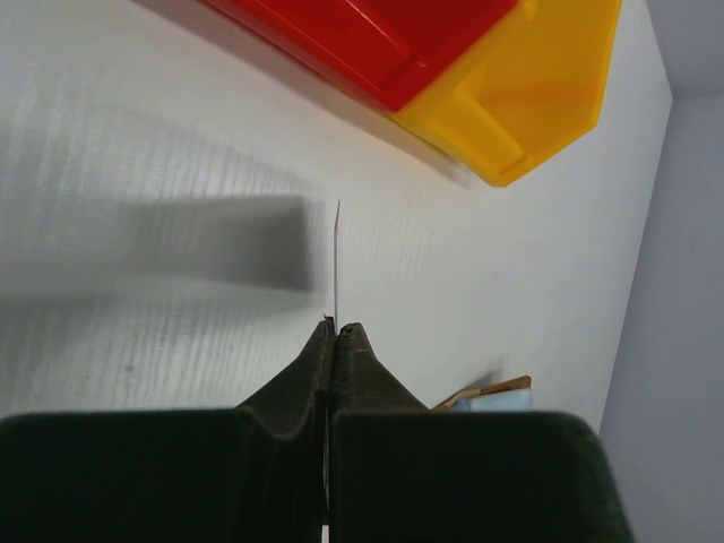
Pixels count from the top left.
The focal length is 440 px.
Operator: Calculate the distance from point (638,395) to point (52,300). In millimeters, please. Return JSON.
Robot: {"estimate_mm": 909}
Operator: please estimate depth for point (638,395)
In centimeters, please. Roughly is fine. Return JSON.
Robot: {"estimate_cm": 79}
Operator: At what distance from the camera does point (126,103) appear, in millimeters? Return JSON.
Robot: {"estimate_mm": 141}
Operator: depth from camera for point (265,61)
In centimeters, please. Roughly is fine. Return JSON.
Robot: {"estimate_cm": 18}
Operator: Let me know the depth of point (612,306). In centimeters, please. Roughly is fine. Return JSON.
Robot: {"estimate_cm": 71}
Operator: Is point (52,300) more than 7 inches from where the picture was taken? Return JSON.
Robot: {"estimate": false}
